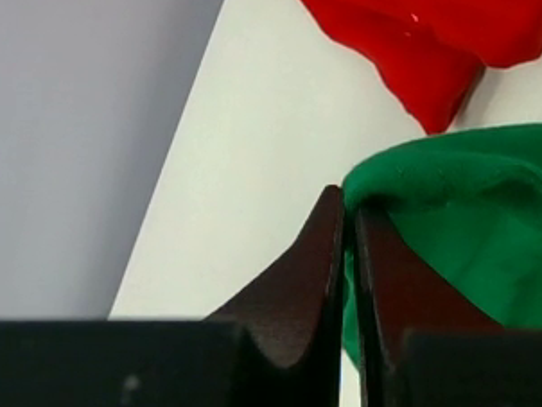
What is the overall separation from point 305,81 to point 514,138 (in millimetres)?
270

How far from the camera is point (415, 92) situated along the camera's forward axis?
334 mm

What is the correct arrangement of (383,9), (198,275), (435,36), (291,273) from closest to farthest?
(291,273) → (435,36) → (383,9) → (198,275)

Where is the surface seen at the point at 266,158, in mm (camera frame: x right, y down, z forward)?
(-2, -30, 459)

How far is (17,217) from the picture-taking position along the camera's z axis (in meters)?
0.556

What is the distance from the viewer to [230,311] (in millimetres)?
87

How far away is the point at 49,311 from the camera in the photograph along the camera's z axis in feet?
2.102

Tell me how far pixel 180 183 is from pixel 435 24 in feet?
0.912

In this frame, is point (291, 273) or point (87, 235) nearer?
point (291, 273)

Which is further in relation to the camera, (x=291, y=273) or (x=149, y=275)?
(x=149, y=275)

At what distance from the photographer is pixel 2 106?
48.7cm

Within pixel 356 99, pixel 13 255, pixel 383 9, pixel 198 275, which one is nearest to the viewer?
pixel 383 9

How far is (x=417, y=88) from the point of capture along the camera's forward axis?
13.10 inches

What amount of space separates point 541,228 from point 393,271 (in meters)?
0.096

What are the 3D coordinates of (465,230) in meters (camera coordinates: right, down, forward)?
(0.049, 0.007, 0.176)

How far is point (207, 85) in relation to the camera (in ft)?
1.656

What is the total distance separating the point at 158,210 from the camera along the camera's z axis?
1.856ft

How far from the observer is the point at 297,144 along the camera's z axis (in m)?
0.435

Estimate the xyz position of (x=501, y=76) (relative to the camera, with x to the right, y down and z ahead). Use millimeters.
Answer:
(109, -60, 320)

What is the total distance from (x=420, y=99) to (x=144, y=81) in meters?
0.263

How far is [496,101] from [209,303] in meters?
0.272

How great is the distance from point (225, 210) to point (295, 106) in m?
0.100

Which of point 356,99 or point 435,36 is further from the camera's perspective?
point 356,99
